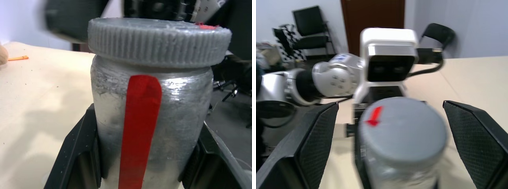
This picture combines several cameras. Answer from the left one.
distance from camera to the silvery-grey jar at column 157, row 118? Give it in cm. 5.3 cm
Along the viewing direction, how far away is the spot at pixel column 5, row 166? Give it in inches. 7.9 in
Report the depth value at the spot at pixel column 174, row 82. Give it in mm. 52 mm
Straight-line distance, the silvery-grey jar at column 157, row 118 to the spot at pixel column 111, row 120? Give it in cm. 1.6 cm
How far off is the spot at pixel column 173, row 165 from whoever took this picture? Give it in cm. 6.0 cm
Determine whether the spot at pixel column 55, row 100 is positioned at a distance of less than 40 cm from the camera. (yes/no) yes
